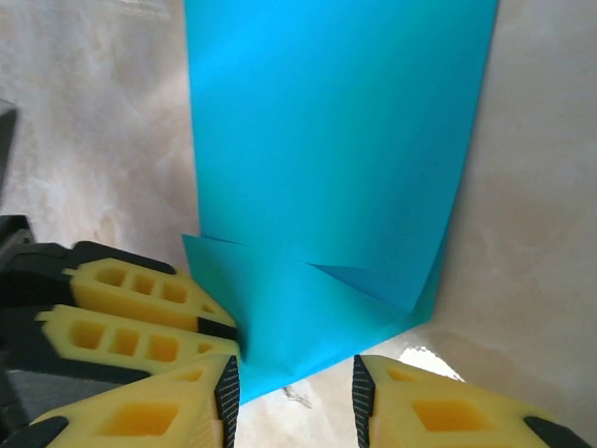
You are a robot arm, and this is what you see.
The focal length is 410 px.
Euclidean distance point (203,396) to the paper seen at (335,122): 2.8 inches
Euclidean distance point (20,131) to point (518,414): 16.6 inches
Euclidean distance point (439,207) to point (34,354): 4.4 inches
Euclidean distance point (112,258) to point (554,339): 5.6 inches
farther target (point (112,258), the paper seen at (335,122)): point (112,258)
